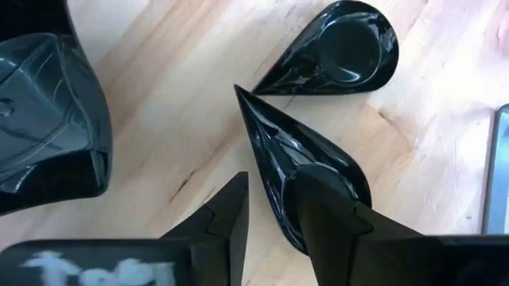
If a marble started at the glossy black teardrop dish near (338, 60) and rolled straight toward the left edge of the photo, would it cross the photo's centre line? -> yes
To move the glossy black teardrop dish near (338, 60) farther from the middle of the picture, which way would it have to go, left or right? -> right
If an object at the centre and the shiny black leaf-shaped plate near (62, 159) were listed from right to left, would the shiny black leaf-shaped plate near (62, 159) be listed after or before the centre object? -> after
